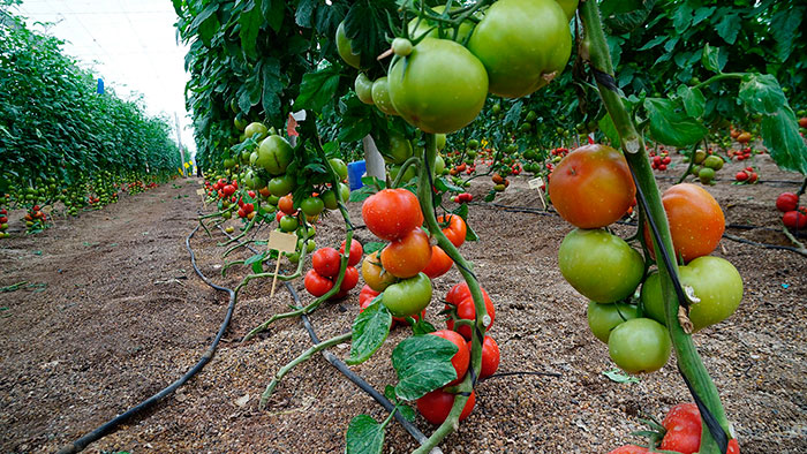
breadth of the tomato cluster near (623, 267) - 7.3 in
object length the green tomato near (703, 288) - 3.2 in
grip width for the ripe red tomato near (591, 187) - 2.9 in
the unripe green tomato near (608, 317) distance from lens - 17.0 in
